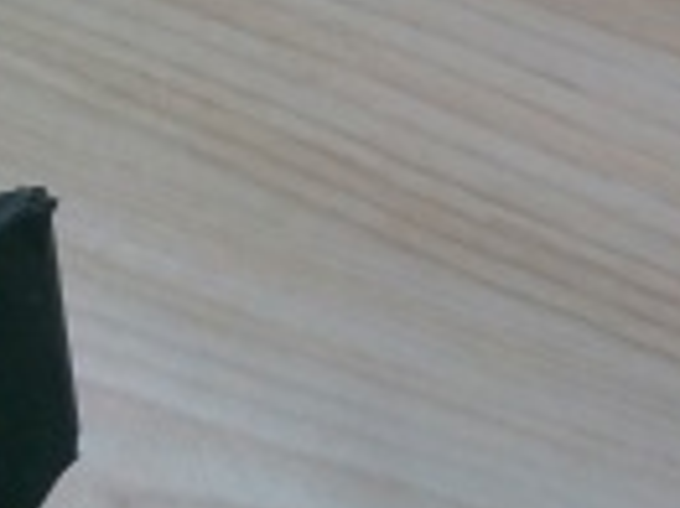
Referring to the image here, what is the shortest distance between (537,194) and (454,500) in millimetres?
47

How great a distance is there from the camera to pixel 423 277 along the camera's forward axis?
150 mm

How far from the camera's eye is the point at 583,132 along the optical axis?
16.3 cm

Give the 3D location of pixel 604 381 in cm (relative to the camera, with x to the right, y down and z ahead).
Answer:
(3.3, 1.6, 13.8)

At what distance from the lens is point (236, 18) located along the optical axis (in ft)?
0.606

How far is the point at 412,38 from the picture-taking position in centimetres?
17.8

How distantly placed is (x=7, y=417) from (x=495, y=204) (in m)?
0.086

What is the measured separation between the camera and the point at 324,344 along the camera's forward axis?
14.5 centimetres

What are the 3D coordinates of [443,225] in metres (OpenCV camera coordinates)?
(0.015, -0.004, 0.155)

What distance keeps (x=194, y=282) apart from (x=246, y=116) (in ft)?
0.100

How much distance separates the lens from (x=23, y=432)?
0.286 feet

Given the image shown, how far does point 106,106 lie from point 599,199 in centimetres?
7.4

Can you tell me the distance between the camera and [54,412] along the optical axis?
0.299 feet

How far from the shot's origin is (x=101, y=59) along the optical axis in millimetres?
180

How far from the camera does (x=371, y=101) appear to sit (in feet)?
0.560

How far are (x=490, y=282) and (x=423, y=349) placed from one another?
0.013 metres

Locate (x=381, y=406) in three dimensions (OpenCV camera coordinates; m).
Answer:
(0.006, 0.018, 0.138)
